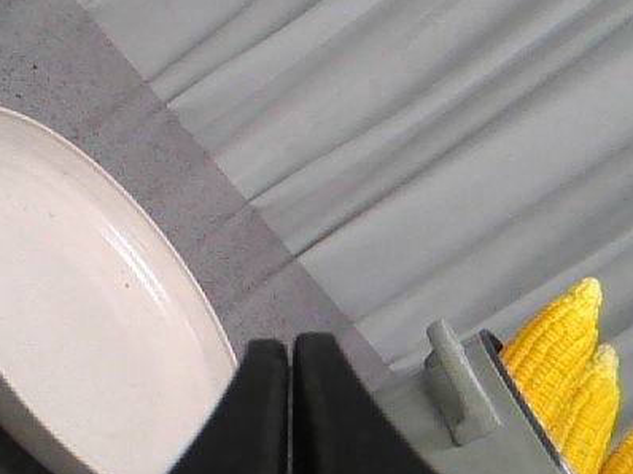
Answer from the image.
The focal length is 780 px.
- Q: lateral offset of the white plate located at (77, 325) from the end effector's fingertips. In millimetres, please. Answer in a sentence.
- The left/right displacement of the white plate located at (77, 325) relative to the tool tip is 87 millimetres left.
- Along the approach direction, how far is the white plate located at (77, 325) past the fingertips? In millimetres, please. Answer in a sentence.
- In the pointing direction, the distance still to close between the jaws and the white plate located at (77, 325) is 195 millimetres.
